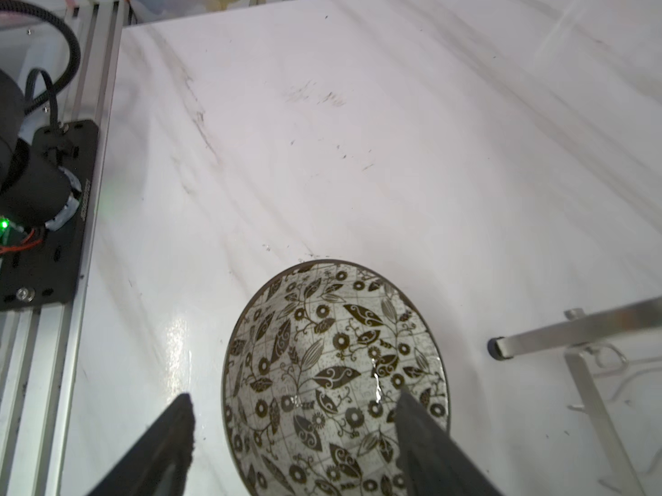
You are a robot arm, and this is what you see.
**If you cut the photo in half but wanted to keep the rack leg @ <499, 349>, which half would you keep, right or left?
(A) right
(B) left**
A

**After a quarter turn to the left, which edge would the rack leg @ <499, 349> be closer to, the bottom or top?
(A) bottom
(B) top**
B

